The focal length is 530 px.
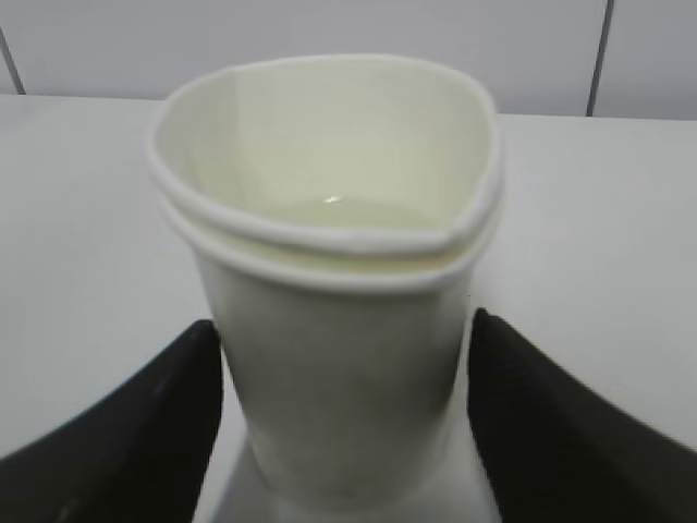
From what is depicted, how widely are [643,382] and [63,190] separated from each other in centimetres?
27.2

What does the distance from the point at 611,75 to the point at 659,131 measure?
47 millimetres

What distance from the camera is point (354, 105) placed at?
131 mm

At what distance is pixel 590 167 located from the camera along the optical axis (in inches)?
10.13

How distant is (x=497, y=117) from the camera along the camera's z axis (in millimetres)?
312

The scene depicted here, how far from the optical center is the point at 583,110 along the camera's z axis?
0.32 m

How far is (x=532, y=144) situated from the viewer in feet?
0.93

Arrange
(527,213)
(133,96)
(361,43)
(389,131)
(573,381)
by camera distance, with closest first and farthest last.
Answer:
(573,381) < (389,131) < (527,213) < (361,43) < (133,96)

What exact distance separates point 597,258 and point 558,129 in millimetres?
118

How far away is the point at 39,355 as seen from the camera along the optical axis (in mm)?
181

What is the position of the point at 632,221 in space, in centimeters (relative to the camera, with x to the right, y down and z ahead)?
(11.4, -0.8, 21.8)

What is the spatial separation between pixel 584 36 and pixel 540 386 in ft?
0.89

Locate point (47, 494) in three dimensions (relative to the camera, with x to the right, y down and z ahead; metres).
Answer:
(-0.034, 0.029, 0.061)

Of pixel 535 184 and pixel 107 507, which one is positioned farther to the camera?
pixel 535 184

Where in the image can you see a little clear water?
(339, 213)

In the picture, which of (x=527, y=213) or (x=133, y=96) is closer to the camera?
(x=527, y=213)

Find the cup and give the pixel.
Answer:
(339, 361)

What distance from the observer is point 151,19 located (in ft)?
1.17

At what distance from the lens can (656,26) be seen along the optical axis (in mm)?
289
